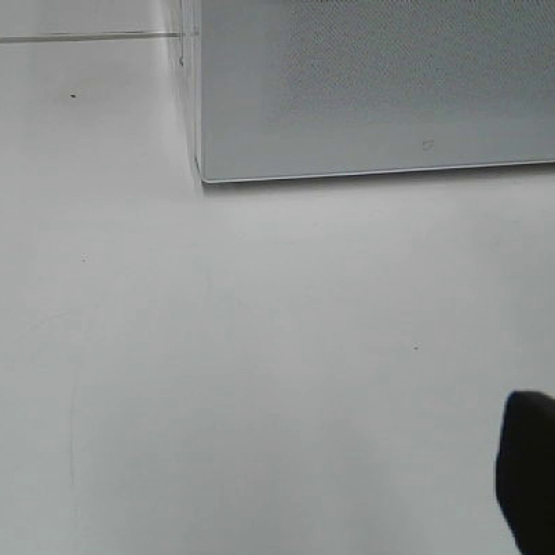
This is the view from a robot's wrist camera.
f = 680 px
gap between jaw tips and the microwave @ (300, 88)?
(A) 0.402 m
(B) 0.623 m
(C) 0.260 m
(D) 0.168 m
A

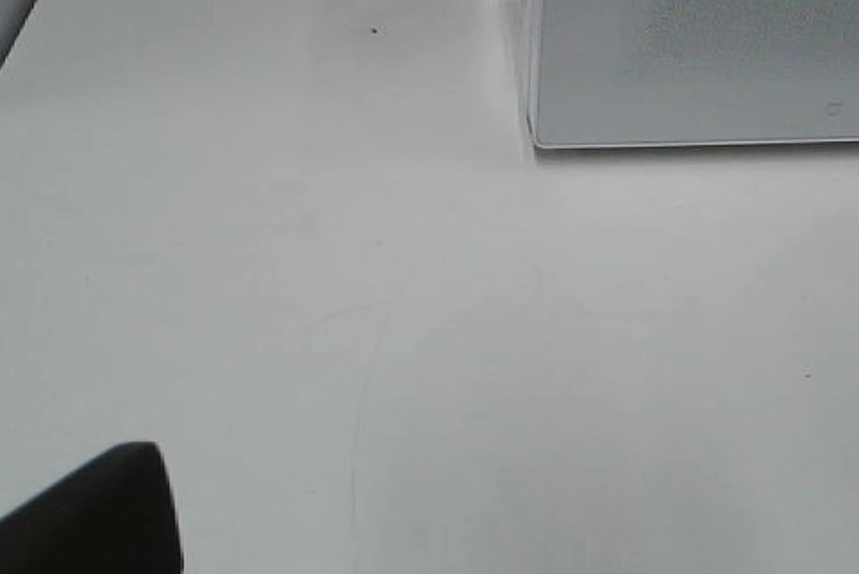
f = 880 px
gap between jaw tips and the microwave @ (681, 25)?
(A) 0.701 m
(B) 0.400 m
B

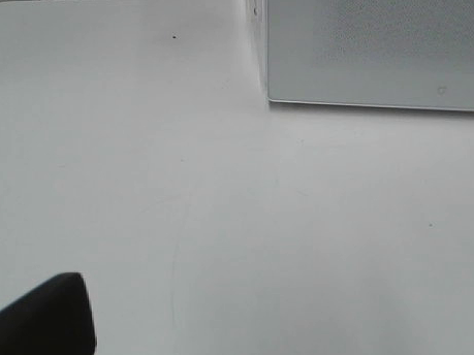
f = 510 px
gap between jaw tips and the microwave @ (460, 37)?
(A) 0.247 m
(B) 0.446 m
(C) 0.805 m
B

